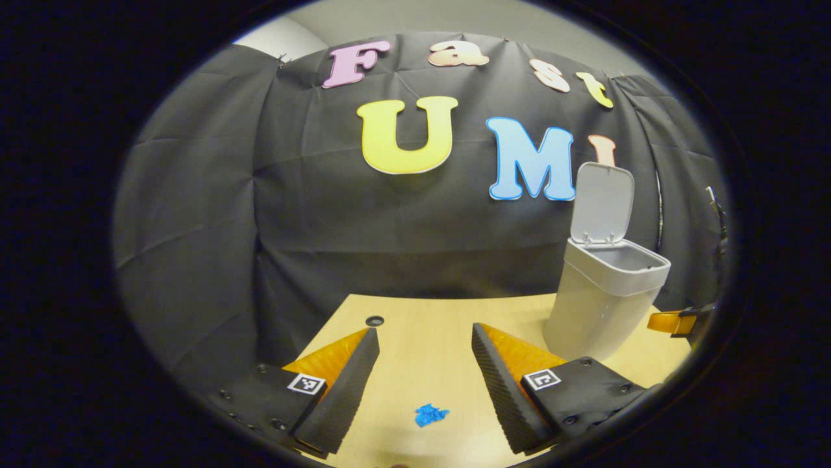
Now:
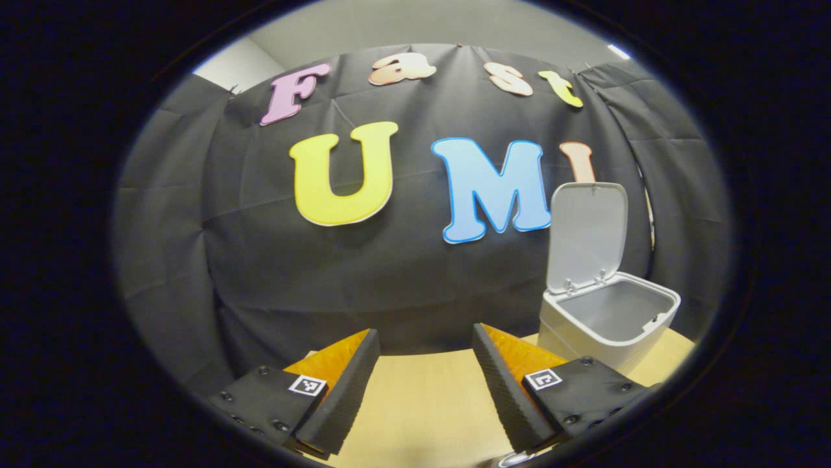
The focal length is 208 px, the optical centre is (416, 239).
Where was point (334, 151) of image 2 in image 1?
[400, 114]
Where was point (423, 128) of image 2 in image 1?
[477, 106]
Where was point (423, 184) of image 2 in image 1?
[475, 149]
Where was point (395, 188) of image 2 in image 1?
[453, 149]
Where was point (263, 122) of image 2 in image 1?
[326, 85]
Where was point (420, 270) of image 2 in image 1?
[461, 214]
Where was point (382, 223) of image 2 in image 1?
[437, 178]
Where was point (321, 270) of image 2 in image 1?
[381, 207]
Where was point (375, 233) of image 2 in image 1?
[431, 185]
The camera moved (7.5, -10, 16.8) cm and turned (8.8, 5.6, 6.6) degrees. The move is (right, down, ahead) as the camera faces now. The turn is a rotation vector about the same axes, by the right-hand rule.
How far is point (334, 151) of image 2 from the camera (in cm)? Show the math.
In image 1: (400, 114)
Lens distortion: too large to triangulate
Depth ≈ 55.2 cm
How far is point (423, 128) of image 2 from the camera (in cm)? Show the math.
In image 1: (477, 106)
Lens distortion: too large to triangulate
Depth ≈ 58.2 cm
